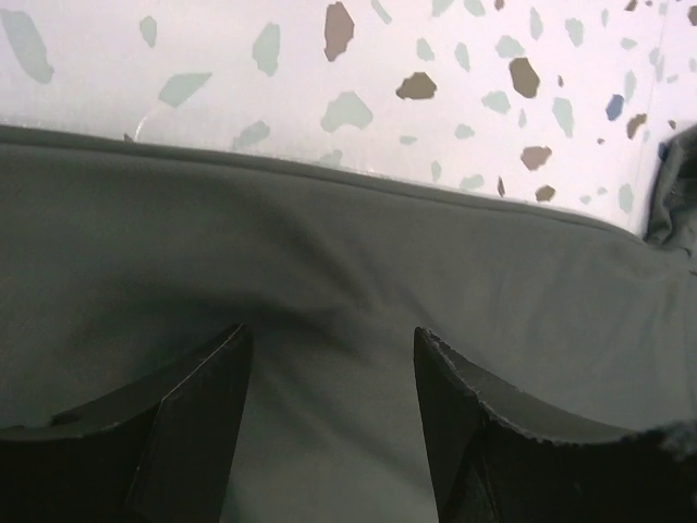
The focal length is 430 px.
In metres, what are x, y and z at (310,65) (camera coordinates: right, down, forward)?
(-0.016, -0.073, 0.155)

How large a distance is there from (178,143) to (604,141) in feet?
0.724

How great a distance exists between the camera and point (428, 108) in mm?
180

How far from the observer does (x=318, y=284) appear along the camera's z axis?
171mm

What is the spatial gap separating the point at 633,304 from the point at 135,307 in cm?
28.6

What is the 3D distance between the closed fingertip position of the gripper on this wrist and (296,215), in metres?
0.048

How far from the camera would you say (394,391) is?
7.79 inches

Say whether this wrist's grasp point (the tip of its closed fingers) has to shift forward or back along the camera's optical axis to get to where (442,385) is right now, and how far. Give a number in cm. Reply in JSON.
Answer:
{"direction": "back", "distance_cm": 4.3}

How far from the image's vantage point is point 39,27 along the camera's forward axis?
0.393ft

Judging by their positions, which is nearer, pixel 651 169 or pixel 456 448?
pixel 456 448

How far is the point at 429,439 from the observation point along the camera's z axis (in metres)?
0.122

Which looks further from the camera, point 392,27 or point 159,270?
point 392,27

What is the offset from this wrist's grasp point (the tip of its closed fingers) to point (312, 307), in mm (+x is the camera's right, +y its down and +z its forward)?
(-9, -7, 24)

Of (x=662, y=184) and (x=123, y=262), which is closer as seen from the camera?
(x=123, y=262)

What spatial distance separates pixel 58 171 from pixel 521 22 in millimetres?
198

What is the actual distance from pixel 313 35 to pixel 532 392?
0.704ft

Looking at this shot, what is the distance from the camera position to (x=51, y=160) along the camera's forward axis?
0.125m

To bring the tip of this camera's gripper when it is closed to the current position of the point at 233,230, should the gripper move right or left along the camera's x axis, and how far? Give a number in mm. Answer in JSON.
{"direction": "left", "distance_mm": 35}

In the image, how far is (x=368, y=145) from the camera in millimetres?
171

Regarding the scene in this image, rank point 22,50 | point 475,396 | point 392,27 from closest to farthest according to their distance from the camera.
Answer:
point 475,396, point 22,50, point 392,27

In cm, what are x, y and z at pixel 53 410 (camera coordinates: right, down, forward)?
(-9.8, 4.7, 13.7)

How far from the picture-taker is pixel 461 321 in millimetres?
209

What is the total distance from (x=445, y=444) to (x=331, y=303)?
85mm

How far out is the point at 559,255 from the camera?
233 millimetres

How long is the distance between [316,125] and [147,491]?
12.9 cm

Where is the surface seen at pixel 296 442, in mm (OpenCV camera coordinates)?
(-25, 75, 179)

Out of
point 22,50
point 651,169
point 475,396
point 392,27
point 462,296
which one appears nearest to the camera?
point 475,396
